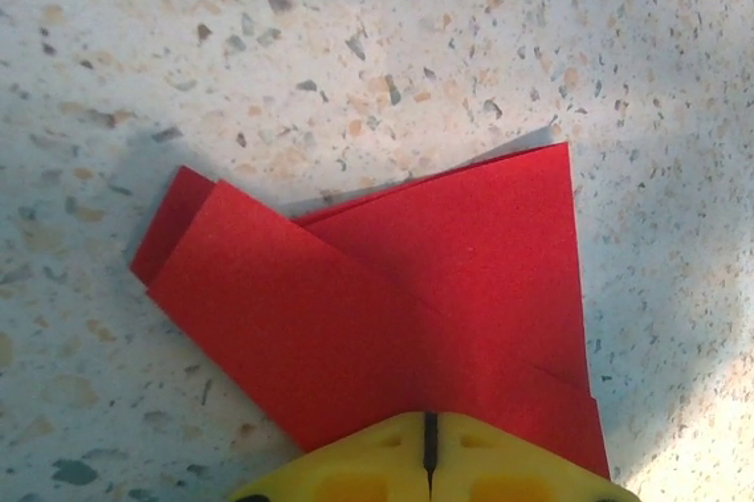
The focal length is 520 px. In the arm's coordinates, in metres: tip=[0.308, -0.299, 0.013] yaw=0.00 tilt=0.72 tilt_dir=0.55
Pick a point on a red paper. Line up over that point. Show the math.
Red paper: at (426, 293)
Where the gripper would land: (420, 434)
Gap right in the image ≈ -0.001 m
Gap up in the image ≈ 0.028 m
Image right, in the arm's axes = (cos(yaw), sin(yaw)) = (cos(0.00), sin(0.00)) = (1.000, 0.000)
Image up, in the arm's axes = (-sin(yaw), cos(yaw)) = (0.000, 1.000)
Move = gap right × image right + gap up × image up = -0.001 × (1.000, 0.000) + 0.028 × (0.000, 1.000) = (-0.001, 0.028) m
New position = tip + move = (0.308, -0.299) + (-0.001, 0.028) = (0.307, -0.271) m
Length of the move = √((-0.001)² + 0.028²) = 0.028 m
Lined up before moving (within 0.02 m)? 0.028 ≥ 0.02, so no
